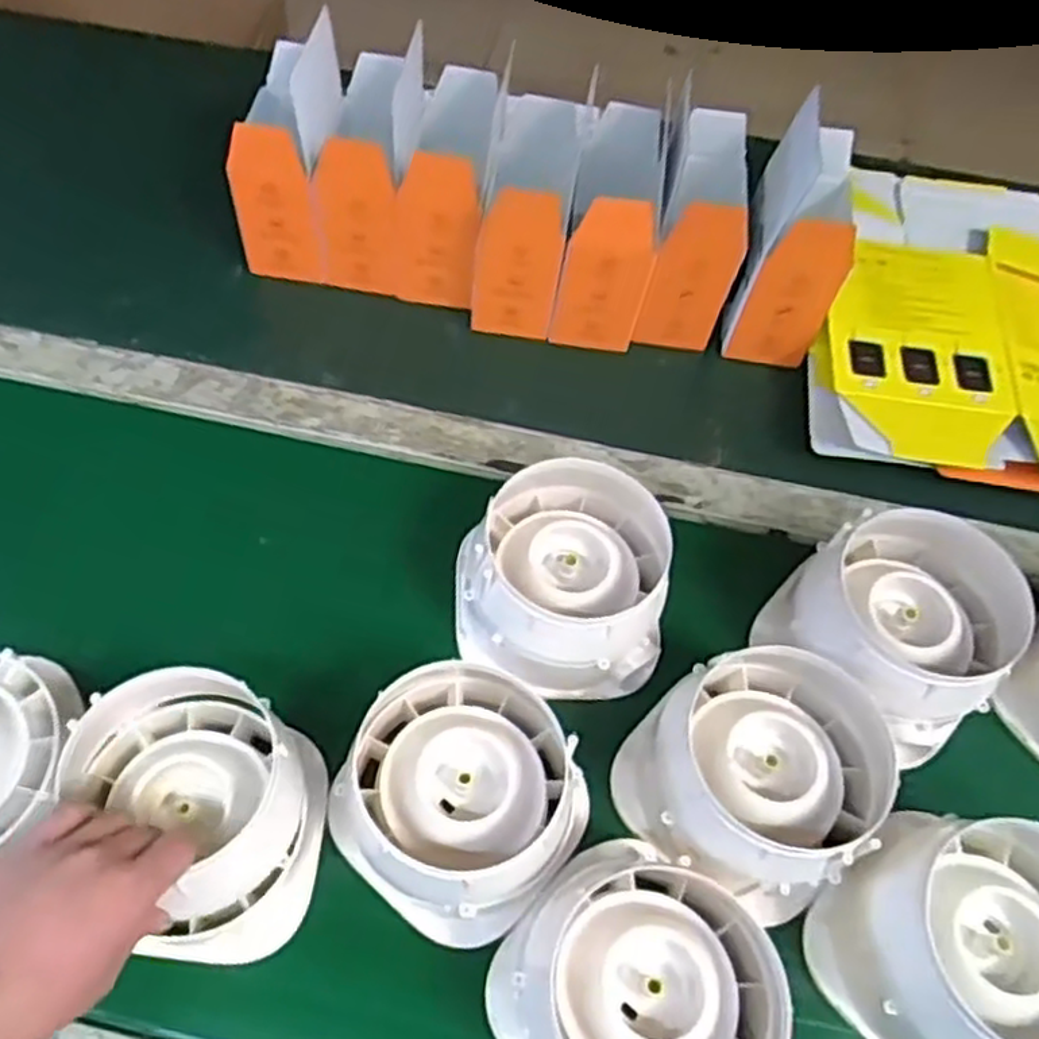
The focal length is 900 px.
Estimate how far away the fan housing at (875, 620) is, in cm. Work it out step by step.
Opposite edges: (750, 644), (1033, 601)
Physical span ≈ 18.5 cm
Apparent span = √((1033 - 750)² + (644 - 601)²) = 286 px
Distance from the camera = focal length × physical span / apparent span = 900 × 18.5 / 286 = 58.2 cm
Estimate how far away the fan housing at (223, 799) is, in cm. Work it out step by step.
Opposite edges: (191, 666), (191, 963)
Physical span ≈ 16.6 cm
Apparent span = 963 - 666 = 297 px
Distance from the camera = focal length × physical span / apparent span = 900 × 16.6 / 297 = 50.3 cm
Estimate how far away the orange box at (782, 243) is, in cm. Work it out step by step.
Opposite edges: (818, 85), (747, 362)
Physical span ≈ 21.6 cm
Apparent span = √((818 - 747)² + (362 - 85)²) = 286 px
Distance from the camera = focal length × physical span / apparent span = 900 × 21.6 / 286 = 68.0 cm
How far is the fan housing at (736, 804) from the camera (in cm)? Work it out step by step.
Opposite edges: (667, 857), (849, 675)
Physical span ≈ 15.3 cm
Apparent span = √((849 - 667)² + (857 - 675)²) = 257 px
Distance from the camera = focal length × physical span / apparent span = 900 × 15.3 / 257 = 53.6 cm
